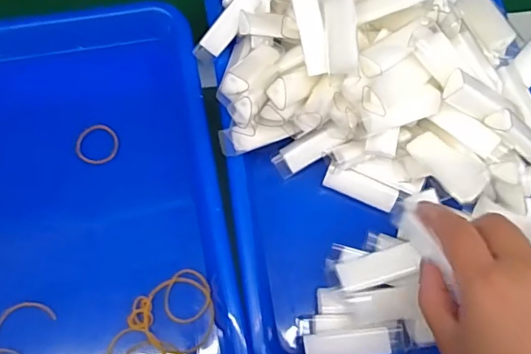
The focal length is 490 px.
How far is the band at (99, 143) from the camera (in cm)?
38.8
